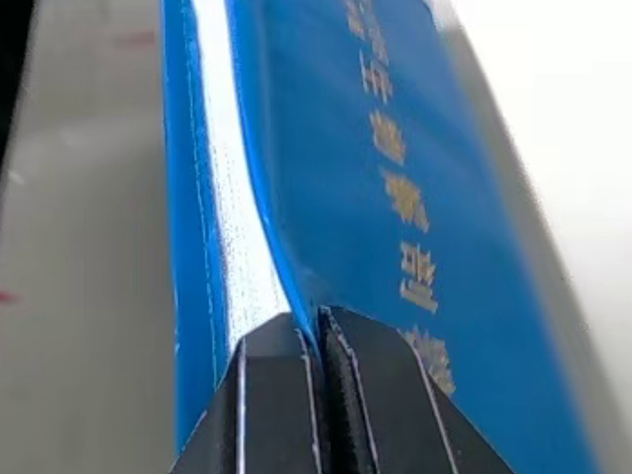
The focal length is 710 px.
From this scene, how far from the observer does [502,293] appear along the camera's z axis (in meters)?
0.16

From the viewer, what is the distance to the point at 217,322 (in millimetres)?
113

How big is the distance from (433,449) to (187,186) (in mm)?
84

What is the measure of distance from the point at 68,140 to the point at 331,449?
0.20 meters

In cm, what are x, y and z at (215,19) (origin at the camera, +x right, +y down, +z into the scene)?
(-2.2, -4.6, 15.4)

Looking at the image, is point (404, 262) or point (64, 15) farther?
point (64, 15)

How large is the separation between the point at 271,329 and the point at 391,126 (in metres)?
0.09

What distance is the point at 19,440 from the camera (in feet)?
0.57

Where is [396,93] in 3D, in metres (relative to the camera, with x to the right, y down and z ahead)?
(0.019, -0.034, 0.174)

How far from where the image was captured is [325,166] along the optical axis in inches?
5.27

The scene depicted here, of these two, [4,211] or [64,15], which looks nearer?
[4,211]

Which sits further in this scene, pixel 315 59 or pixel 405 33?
pixel 405 33

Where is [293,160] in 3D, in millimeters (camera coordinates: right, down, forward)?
(-4, -13, 126)

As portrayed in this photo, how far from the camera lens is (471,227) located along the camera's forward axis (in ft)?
0.54

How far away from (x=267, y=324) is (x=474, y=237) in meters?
0.08

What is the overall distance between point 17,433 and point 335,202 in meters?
0.11

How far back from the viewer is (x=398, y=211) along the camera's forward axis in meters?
0.14

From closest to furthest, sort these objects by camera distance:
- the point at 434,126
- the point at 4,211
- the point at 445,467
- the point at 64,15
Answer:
1. the point at 445,467
2. the point at 434,126
3. the point at 4,211
4. the point at 64,15

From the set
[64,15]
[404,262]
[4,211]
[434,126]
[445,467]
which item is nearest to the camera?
[445,467]

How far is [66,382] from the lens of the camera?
181 mm

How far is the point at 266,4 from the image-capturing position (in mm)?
152

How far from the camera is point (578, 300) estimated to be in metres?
0.17

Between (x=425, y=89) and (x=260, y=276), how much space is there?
0.10 meters
